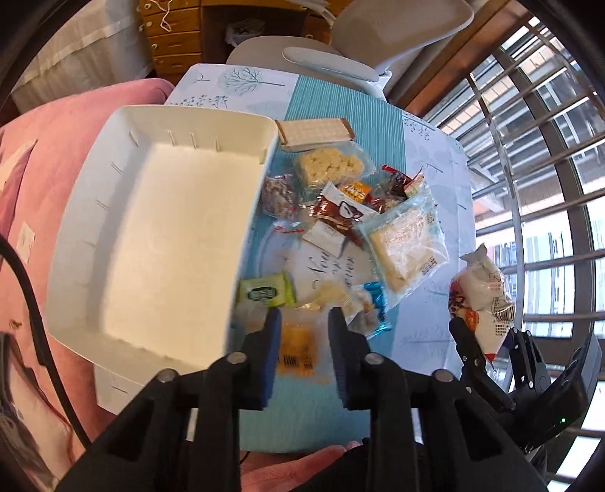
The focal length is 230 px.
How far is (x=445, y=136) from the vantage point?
42.8 cm

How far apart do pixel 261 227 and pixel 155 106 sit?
0.738ft

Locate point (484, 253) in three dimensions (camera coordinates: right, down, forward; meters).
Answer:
(0.152, -0.003, 0.151)

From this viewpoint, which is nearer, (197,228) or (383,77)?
(197,228)

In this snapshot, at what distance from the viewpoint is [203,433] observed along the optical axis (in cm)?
4.4

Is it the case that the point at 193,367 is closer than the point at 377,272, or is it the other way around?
the point at 193,367

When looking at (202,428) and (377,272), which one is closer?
(202,428)

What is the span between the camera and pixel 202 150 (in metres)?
0.301

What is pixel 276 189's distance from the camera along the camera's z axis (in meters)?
0.285

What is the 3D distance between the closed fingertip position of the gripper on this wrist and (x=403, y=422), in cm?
8.8

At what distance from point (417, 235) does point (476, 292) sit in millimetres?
160

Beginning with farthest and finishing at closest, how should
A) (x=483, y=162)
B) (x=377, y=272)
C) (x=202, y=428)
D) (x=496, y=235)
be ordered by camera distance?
(x=483, y=162)
(x=496, y=235)
(x=377, y=272)
(x=202, y=428)

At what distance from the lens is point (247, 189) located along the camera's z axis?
1.006 feet

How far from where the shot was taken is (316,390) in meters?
0.288

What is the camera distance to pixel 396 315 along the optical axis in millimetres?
329

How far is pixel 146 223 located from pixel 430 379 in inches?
13.67

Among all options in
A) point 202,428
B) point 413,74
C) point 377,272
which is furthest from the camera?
point 413,74

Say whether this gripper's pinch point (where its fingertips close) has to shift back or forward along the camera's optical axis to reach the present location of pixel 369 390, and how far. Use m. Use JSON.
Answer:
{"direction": "back", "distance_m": 0.064}

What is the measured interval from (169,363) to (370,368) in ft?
0.948

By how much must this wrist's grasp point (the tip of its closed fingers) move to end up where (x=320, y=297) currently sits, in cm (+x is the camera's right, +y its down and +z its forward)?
(2.4, 1.6, 15.4)

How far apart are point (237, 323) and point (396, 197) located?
0.939ft

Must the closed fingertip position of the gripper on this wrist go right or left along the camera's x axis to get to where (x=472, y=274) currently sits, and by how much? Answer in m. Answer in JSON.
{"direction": "right", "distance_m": 0.149}

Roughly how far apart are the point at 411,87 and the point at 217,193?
0.953 metres

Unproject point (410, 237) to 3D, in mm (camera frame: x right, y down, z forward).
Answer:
(152, -27, 302)

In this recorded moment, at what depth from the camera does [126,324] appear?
0.249 metres

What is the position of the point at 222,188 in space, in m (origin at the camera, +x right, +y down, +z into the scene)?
(-0.110, -0.094, 0.300)

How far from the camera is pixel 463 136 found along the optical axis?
57.3cm
